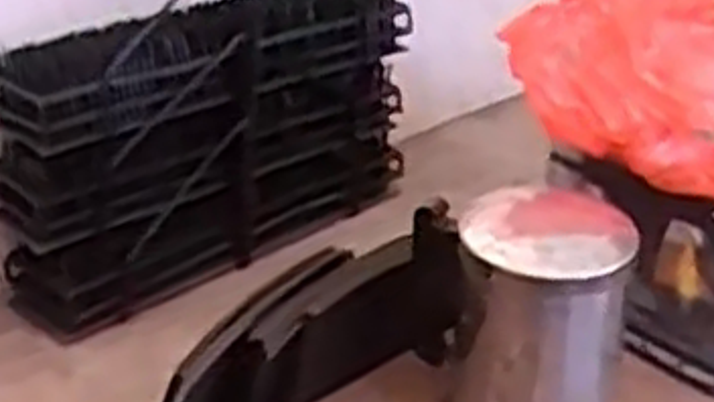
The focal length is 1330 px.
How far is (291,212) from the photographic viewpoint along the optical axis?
1.904 metres

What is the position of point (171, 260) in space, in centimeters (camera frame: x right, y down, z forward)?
(-24.2, 7.8, 174.4)

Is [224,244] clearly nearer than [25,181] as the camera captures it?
No

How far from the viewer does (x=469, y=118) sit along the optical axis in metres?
2.338

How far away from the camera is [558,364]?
0.615 metres

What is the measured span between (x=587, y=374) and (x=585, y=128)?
0.119 m

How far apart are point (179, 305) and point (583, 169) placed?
3.663 ft

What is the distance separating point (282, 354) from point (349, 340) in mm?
48

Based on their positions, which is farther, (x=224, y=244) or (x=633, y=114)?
(x=224, y=244)

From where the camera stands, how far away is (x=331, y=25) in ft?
5.819

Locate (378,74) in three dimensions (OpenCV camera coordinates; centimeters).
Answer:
(3.0, -18.1, 188.7)

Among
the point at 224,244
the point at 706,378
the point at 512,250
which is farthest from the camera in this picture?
the point at 224,244

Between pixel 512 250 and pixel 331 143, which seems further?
pixel 331 143

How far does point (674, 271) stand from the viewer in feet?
2.208

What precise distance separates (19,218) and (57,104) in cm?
17.2

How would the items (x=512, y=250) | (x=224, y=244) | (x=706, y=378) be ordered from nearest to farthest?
(x=512, y=250) < (x=706, y=378) < (x=224, y=244)

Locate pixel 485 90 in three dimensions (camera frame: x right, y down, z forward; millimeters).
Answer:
(223, -192, 2299)

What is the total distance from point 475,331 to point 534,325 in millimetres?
30

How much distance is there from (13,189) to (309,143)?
42.4 cm

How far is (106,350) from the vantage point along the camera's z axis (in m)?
1.710

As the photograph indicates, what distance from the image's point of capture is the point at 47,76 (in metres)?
1.584

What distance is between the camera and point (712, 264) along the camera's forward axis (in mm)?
658

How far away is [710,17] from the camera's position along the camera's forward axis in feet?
2.253
